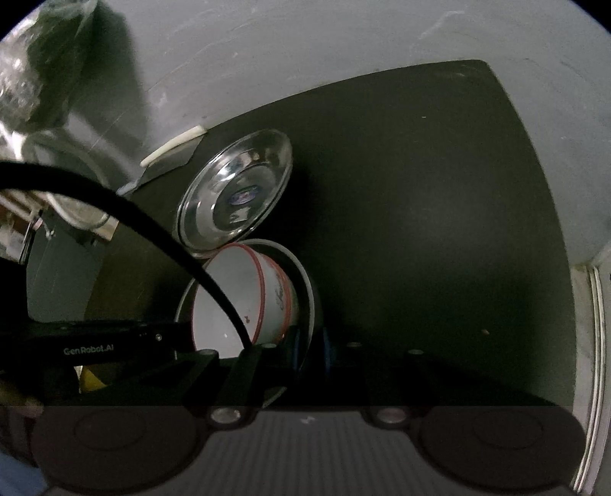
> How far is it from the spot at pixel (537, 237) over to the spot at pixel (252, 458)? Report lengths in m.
I get 0.212 m.
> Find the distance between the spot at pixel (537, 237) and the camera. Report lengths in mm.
About 153 mm from the camera.
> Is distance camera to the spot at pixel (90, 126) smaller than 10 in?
No
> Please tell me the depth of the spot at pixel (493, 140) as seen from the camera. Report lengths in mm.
201 mm, roughly.
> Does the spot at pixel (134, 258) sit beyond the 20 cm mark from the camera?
Yes
